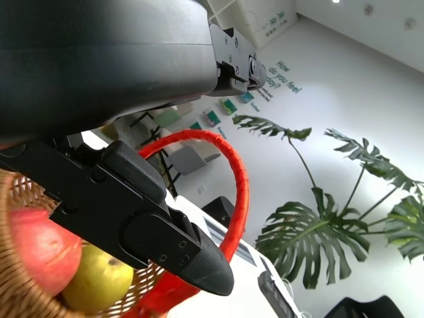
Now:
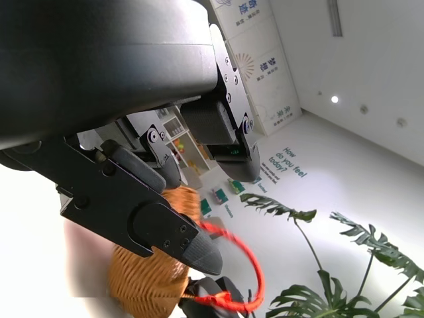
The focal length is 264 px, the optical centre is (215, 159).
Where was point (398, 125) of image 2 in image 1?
[406, 27]
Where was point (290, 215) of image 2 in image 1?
[284, 135]
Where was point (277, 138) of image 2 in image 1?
[270, 50]
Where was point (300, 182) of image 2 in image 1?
[294, 98]
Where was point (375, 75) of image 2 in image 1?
out of view
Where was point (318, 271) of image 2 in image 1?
[312, 189]
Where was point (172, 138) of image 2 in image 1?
hidden
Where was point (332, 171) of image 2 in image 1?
[328, 85]
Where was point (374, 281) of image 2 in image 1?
[363, 192]
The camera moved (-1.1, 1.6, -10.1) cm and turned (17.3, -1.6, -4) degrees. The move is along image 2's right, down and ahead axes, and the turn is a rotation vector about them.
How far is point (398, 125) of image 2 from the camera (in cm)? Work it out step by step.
In image 1: (406, 27)
Lens distortion: small
Corrected for the turn = (406, 27) rotated by (-17.3, 1.6, 4) degrees = (405, 127)
Parallax in x = 405 - 398 = 7 px, too small to triangulate
Depth by eye ≈ 280.1 cm
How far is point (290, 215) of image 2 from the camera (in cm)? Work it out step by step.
In image 1: (284, 135)
Lens distortion: small
Corrected for the turn = (284, 135) rotated by (-17.3, 1.6, 4) degrees = (292, 221)
Parallax in y = 221 - 215 = 6 px, too small to triangulate
Depth by eye ≈ 208.6 cm
